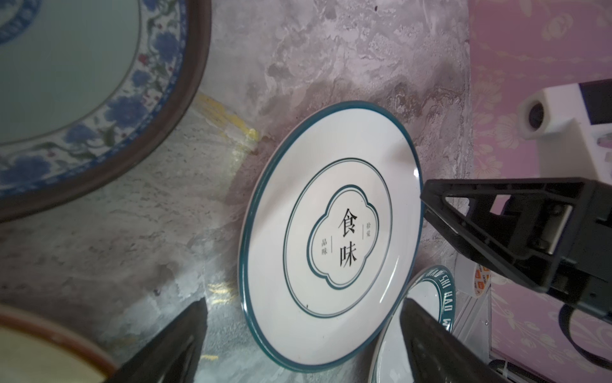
what depth is the blue patterned plate at column 82, row 82 at
~7.9 centimetres
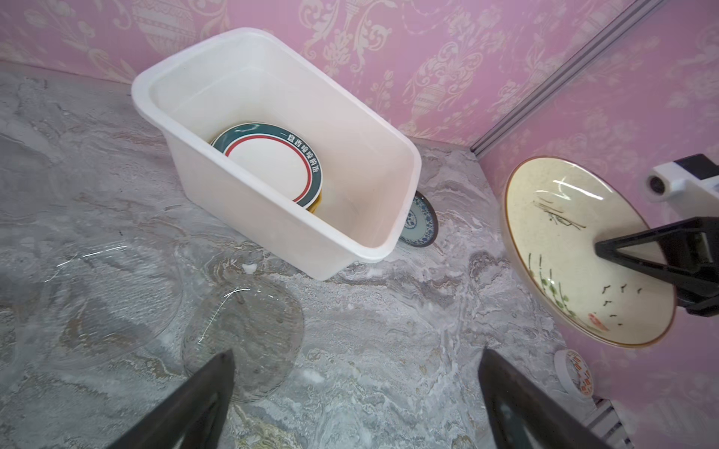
what depth is the countertop at column 388, row 311 at
~46.7 centimetres
